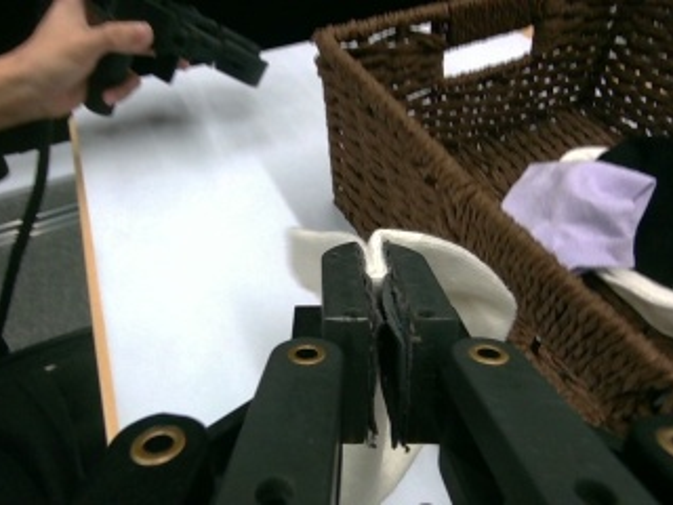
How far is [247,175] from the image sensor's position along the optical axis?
36.5 cm

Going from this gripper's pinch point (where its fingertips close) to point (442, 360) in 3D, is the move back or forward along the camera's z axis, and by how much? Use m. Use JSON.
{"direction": "back", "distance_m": 0.038}

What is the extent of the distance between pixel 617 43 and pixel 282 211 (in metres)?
0.296

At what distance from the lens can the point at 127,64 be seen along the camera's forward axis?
0.367 meters

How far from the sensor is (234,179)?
0.363 m

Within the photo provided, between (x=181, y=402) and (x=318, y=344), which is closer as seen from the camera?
(x=318, y=344)

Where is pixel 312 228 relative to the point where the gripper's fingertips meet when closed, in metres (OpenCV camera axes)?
(-0.024, -0.023, 0.207)

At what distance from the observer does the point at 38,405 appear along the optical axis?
32.3 cm

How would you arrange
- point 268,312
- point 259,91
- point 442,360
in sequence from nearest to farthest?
point 442,360, point 268,312, point 259,91

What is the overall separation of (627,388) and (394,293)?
0.284 ft

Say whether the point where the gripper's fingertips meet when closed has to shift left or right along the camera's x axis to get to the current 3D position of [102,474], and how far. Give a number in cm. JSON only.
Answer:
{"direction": "left", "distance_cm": 3.3}

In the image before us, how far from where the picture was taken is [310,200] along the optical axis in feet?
1.116

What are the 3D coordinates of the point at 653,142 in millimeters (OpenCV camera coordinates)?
(193, -67, 279)

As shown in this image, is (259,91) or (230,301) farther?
(259,91)

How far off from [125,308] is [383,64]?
0.219 m

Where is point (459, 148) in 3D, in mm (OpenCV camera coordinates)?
(98, -83, 366)

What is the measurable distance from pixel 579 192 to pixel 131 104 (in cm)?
41.1

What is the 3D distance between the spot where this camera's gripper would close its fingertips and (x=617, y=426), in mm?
96

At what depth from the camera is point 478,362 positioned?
69 mm

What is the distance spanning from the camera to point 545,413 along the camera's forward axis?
0.057 metres

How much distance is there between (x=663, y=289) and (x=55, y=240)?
1423 millimetres

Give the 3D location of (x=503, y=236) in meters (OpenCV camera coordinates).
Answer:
(0.057, -0.005, 0.158)

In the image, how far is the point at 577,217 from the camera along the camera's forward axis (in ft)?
0.884

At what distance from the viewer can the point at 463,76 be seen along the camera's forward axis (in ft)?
1.045

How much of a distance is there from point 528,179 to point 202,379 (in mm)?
243

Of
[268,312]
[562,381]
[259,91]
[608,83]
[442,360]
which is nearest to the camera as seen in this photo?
[442,360]

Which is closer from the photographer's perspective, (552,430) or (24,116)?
(552,430)
